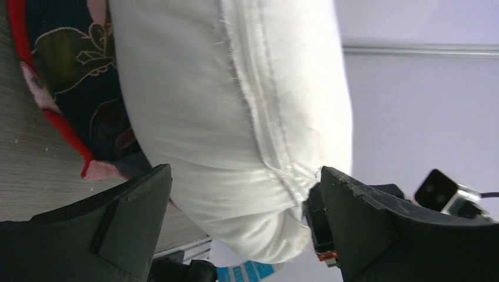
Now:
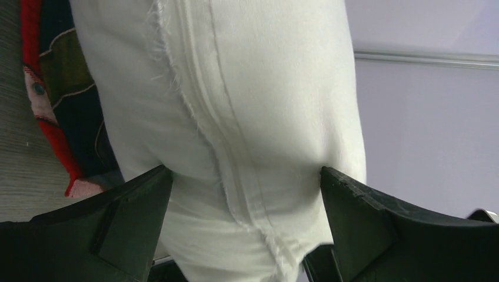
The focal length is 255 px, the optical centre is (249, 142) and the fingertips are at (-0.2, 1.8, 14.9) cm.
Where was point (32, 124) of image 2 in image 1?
[21, 122]
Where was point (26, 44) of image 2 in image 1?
[19, 41]
